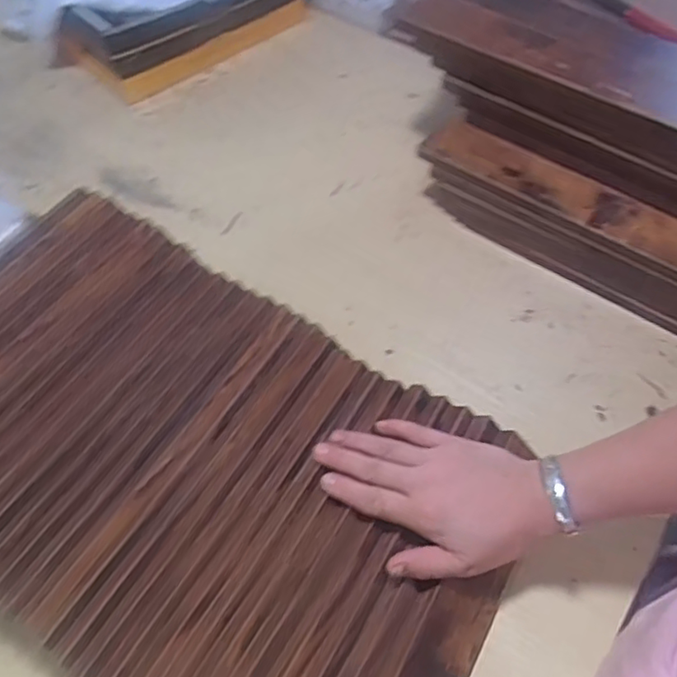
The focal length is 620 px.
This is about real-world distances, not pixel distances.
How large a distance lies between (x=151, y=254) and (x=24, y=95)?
1.393ft

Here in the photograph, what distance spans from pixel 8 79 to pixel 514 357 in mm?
776

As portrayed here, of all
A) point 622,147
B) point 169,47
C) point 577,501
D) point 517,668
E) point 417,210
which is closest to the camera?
point 577,501

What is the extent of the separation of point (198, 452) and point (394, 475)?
0.158 meters

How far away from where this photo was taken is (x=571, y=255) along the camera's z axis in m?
0.614

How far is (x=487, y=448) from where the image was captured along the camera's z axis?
0.461 meters

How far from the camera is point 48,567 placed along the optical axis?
45.4 cm

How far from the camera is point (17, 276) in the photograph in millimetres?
605

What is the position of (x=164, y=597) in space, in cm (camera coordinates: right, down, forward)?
(-11.8, 17.8, 43.5)

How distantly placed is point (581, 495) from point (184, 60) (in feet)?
2.465

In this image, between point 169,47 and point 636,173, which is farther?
point 169,47

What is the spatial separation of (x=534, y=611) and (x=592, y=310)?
310 mm

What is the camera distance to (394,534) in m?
0.449

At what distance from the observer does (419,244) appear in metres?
0.662

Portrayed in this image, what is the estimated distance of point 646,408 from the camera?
1.780 feet

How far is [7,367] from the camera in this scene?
1.780 feet

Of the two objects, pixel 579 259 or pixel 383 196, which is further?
pixel 383 196

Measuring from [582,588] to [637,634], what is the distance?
7.7cm

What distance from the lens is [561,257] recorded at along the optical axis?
2.049 ft

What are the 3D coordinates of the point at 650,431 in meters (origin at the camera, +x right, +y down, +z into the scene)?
(0.206, 0.061, 0.386)

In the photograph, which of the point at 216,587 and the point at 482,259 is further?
the point at 482,259

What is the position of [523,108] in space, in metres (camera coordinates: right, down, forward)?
(0.188, -0.233, 0.610)

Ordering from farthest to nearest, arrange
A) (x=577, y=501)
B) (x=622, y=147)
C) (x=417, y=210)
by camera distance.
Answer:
(x=417, y=210)
(x=622, y=147)
(x=577, y=501)
